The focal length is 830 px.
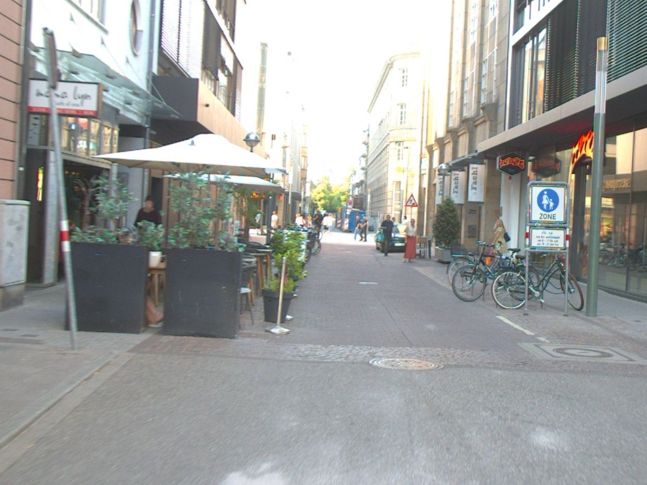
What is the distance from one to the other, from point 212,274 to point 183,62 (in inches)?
629

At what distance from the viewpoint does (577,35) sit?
856 inches

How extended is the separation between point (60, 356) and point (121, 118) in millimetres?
11351

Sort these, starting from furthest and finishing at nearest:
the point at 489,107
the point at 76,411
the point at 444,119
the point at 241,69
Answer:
the point at 444,119 > the point at 241,69 > the point at 489,107 > the point at 76,411

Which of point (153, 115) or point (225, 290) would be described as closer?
point (225, 290)

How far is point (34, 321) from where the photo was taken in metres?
10.6

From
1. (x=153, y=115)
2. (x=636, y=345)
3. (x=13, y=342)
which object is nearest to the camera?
(x=13, y=342)

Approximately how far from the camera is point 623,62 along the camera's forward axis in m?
18.1

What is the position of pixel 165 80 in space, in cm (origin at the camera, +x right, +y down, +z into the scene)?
(-450, -442, 2392)

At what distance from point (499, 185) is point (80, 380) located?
2703 cm

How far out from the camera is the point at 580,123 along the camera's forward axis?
19606 mm

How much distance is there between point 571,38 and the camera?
878 inches

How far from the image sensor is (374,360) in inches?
357

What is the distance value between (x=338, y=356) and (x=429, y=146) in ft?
143

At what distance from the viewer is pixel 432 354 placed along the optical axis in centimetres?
946

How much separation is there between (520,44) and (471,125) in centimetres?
892

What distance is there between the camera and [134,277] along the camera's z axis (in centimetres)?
992

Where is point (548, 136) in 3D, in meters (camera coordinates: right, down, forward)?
(6.23, -2.80, 22.72)

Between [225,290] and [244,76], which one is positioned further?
[244,76]

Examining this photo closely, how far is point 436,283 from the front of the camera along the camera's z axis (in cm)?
2213

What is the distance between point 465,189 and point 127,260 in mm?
29250

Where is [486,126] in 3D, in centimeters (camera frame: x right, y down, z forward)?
(656, -444, 3308)
